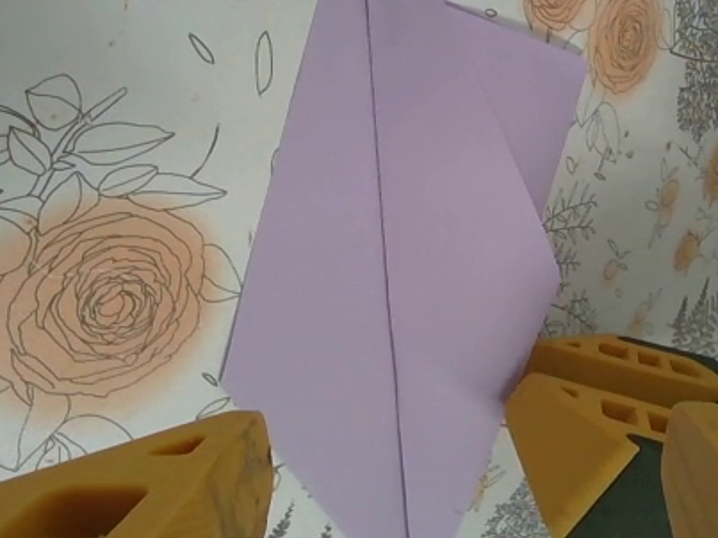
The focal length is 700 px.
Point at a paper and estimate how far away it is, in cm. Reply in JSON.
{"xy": [401, 278], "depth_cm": 19.2}
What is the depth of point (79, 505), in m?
0.07
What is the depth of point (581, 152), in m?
0.23
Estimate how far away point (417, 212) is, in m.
0.19
